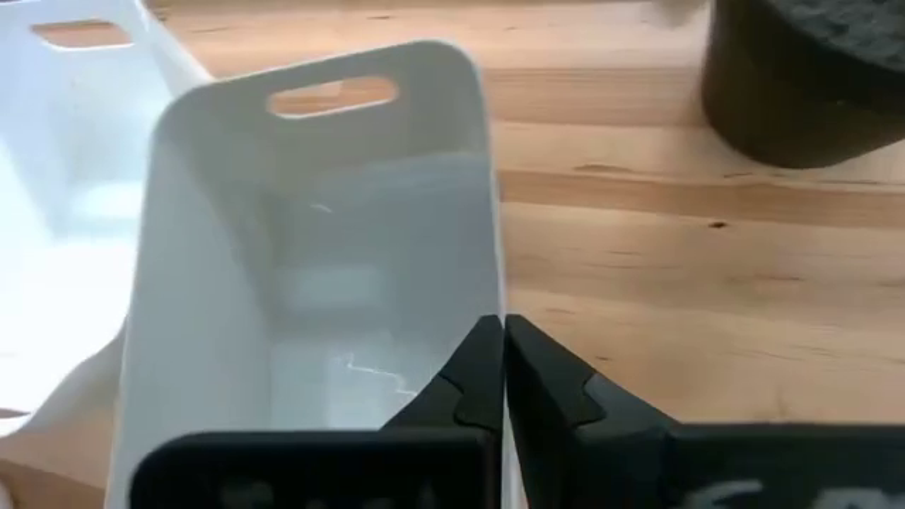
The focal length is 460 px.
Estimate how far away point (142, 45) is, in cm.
24.4
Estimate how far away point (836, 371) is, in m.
0.194
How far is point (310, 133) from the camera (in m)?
0.220
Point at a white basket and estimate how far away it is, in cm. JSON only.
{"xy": [318, 283], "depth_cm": 24.7}
